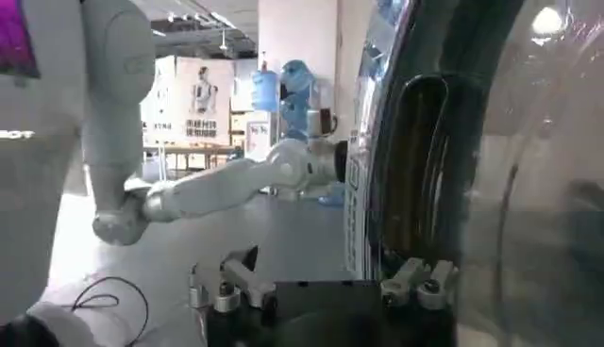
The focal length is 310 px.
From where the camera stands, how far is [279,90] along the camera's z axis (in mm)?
3182

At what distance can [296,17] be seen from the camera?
11.146 feet

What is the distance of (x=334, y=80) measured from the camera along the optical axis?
3.294m

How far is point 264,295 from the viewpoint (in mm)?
132

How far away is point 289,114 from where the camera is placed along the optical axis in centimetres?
317.2
